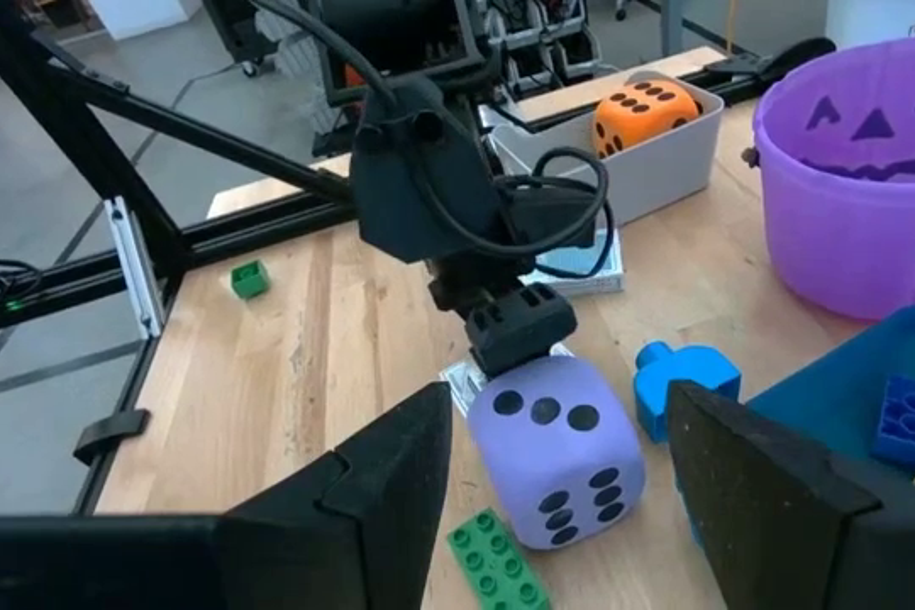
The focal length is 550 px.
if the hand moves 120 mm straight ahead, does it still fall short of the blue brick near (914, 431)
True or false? True.
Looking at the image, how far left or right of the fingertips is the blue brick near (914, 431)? 21.5 cm right.
